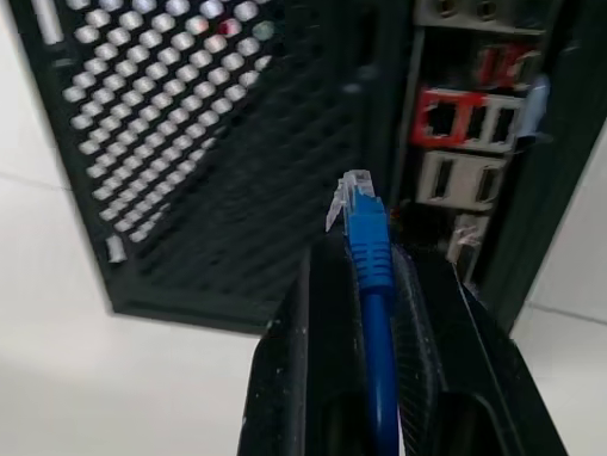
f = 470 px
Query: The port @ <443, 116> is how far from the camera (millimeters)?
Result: About 150 mm.
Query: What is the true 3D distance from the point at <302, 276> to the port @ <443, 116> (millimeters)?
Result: About 98 mm.
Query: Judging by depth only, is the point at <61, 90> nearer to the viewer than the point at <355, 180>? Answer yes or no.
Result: No.
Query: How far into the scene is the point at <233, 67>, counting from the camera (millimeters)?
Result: About 150 mm.
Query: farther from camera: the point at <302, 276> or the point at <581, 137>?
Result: The point at <581, 137>.
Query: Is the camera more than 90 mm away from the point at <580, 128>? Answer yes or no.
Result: Yes.
